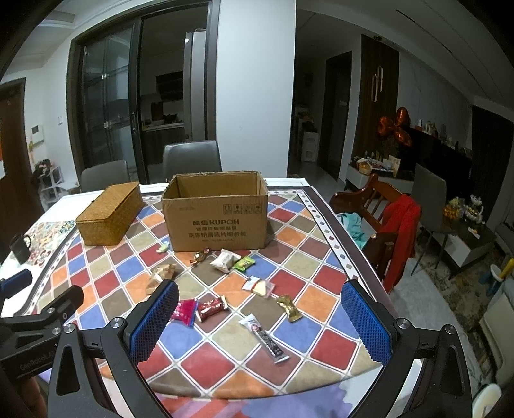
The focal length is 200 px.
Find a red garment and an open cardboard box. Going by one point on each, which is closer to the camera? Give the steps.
Red garment: pixel (398, 225), depth ≈ 64.3 cm
Open cardboard box: pixel (215, 214), depth ≈ 41.4 cm
Compare the depths: 41.4 < 64.3
Closer to the camera: open cardboard box
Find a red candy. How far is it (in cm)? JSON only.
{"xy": [212, 308], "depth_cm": 32.6}
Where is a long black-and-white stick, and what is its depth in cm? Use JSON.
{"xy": [266, 337], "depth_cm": 28.3}
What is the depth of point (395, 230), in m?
0.65
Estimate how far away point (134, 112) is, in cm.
127.8
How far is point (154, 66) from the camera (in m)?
2.38
